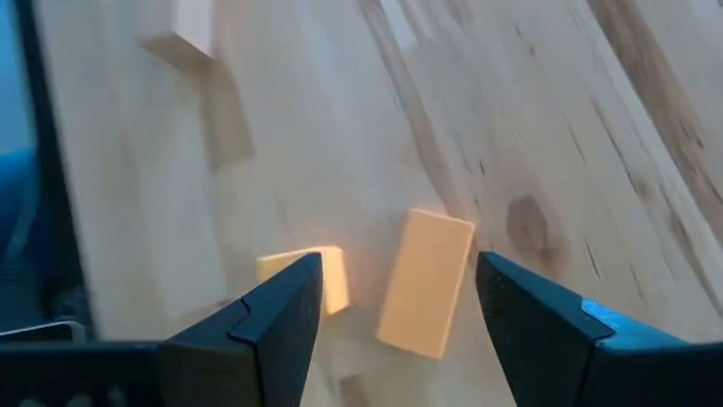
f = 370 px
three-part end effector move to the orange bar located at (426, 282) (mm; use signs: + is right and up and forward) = (13, -27, 35)
